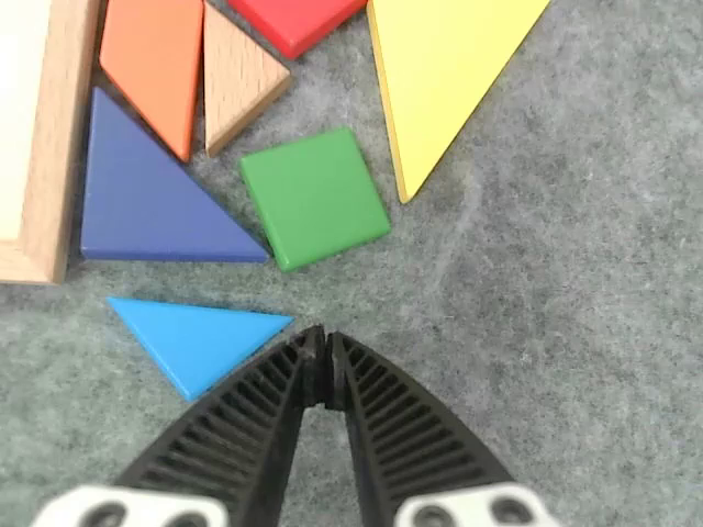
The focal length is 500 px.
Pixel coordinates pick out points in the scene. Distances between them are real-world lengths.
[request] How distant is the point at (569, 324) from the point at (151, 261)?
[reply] Looks like 12.9 centimetres.
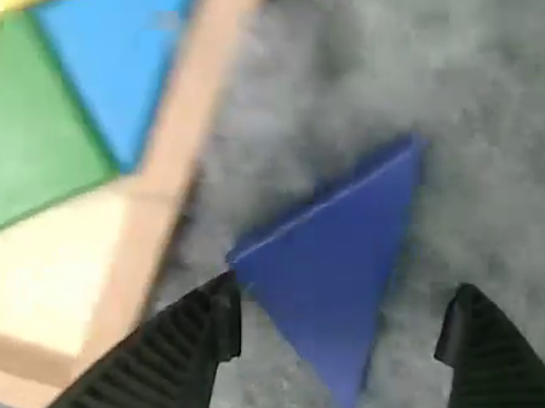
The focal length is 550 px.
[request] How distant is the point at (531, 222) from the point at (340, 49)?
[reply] Looks like 5.7 centimetres.
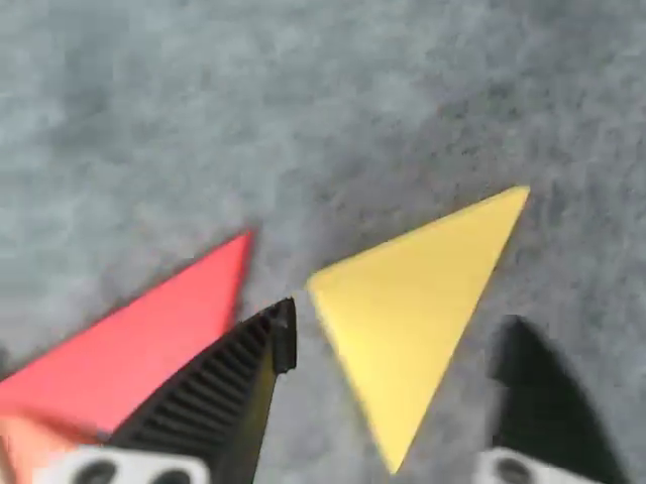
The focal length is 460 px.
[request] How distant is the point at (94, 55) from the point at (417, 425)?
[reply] Looks like 15.2 centimetres.
